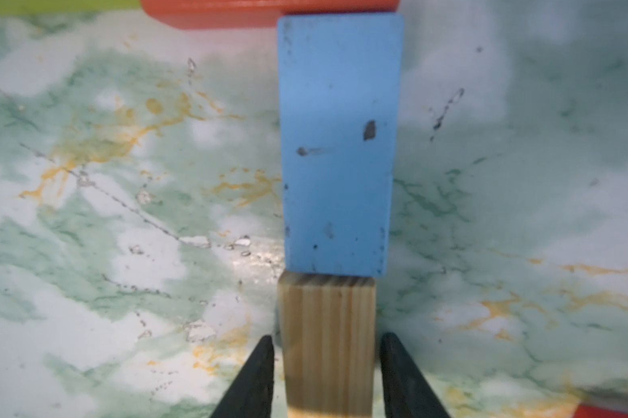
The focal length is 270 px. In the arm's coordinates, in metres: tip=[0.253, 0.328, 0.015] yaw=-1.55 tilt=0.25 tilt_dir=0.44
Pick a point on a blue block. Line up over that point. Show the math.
Blue block: pixel (339, 51)
Going straight down, the gripper lands at: (322, 350)
Offset right in the image ≈ 0.004 m
Offset up in the image ≈ 0.087 m
Image right, in the arm's axes = (cos(yaw), sin(yaw)) = (cos(-1.55), sin(-1.55)) = (0.021, -1.000)
Image up, in the arm's axes = (-sin(yaw), cos(yaw)) = (1.000, 0.021)
Move = offset right * image right + offset up * image up = 0.004 * (0.021, -1.000) + 0.087 * (1.000, 0.021) = (0.087, -0.002) m
Goal = tip + move = (0.253, 0.328) + (0.087, -0.002) = (0.340, 0.326) m
Length of the move = sqrt(0.087^2 + (-0.002)^2) = 0.087 m
Already lined up (within 0.02 m)? 0.087 >= 0.02, so no
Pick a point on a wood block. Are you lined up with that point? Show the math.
Wood block: pixel (325, 305)
Going straight down, the gripper lands at: (322, 350)
Offset right in the image ≈ 0.002 m
Offset up in the image ≈ 0.025 m
Image right, in the arm's axes = (cos(yaw), sin(yaw)) = (cos(-1.55), sin(-1.55)) = (0.021, -1.000)
Image up, in the arm's axes = (-sin(yaw), cos(yaw)) = (1.000, 0.021)
Move = offset right * image right + offset up * image up = 0.002 * (0.021, -1.000) + 0.025 * (1.000, 0.021) = (0.025, -0.001) m
Goal = tip + move = (0.253, 0.328) + (0.025, -0.001) = (0.278, 0.327) m
Length of the move = sqrt(0.025^2 + (-0.001)^2) = 0.025 m
Lined up (within 0.02 m)? 0.025 >= 0.02, so no
